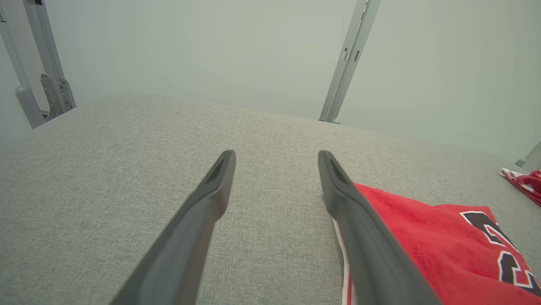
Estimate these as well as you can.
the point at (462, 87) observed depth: 66.3 cm
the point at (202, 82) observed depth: 67.6 cm
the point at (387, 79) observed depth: 66.0 cm
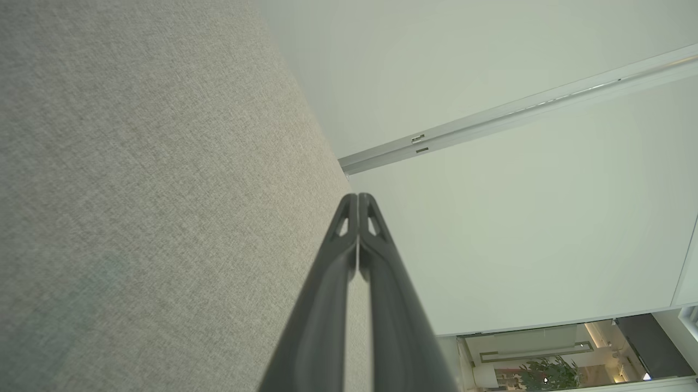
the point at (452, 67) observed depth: 55.9 cm
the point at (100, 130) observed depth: 12.8 cm
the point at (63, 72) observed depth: 11.9 cm
